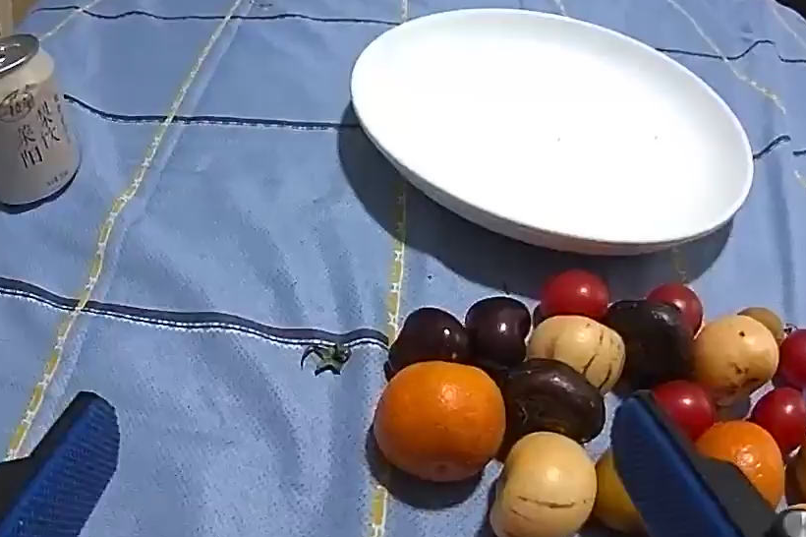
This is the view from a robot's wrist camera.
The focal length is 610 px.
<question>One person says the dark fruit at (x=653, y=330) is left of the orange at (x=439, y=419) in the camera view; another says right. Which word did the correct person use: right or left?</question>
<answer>right</answer>
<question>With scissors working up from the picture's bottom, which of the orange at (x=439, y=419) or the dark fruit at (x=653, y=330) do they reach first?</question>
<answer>the orange</answer>
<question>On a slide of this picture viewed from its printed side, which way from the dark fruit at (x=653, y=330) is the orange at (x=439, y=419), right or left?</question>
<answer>left</answer>
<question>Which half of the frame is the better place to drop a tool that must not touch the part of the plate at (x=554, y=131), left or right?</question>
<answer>left</answer>
